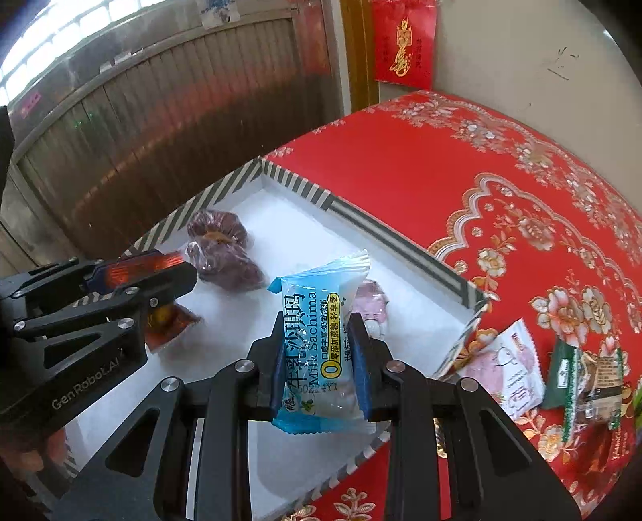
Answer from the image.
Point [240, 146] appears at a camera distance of 47 centimeters.
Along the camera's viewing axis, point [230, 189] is 22 centimeters out.
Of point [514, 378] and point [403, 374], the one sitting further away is point [514, 378].
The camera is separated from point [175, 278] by 12 centimeters.
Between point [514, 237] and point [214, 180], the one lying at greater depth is point [214, 180].
